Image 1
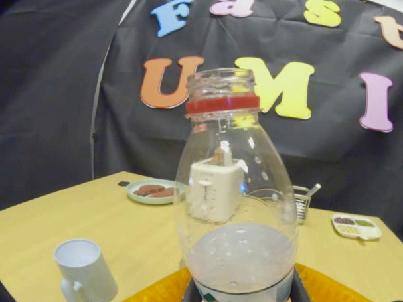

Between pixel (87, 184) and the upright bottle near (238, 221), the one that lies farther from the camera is pixel (87, 184).
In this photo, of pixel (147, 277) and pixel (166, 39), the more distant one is pixel (166, 39).
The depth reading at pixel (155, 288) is 100 millimeters.
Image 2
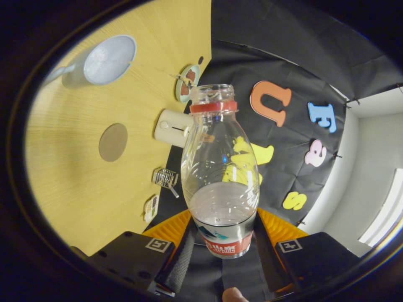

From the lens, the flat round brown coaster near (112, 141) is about 288 millimeters away.
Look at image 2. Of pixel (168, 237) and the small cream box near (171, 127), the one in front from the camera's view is pixel (168, 237).
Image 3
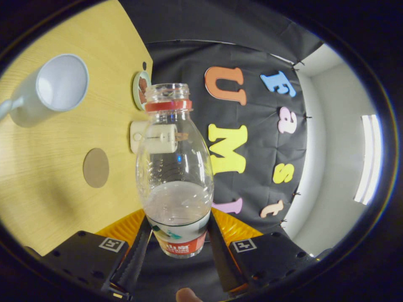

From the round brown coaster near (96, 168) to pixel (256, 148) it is 995 millimeters.
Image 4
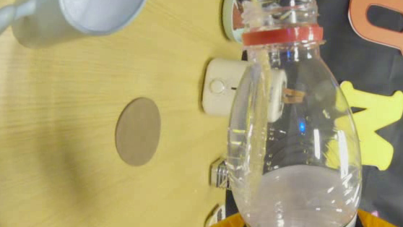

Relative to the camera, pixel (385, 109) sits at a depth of 699 millimeters.
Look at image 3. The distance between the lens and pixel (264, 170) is 1041 millimeters.
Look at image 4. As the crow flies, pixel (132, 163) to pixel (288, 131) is 297 millimeters.
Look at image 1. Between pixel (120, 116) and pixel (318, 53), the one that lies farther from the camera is pixel (120, 116).
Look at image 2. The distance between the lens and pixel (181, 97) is 567 millimeters.
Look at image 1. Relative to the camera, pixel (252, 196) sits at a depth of 85 millimeters.
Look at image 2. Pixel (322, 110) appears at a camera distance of 852 millimeters.
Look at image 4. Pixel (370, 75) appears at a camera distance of 703 millimeters.
